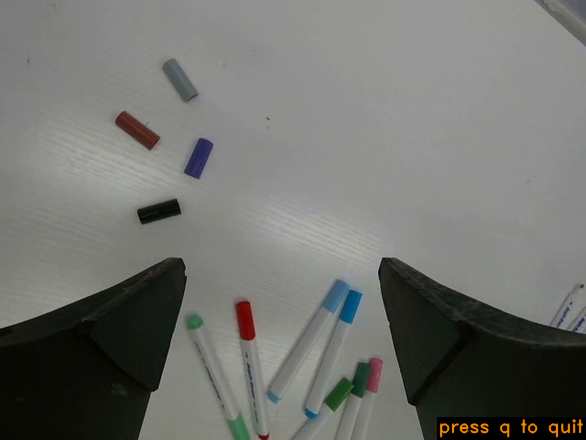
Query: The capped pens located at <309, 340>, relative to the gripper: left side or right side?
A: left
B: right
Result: B
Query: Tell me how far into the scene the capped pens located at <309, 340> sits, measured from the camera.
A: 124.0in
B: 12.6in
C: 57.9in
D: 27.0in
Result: B
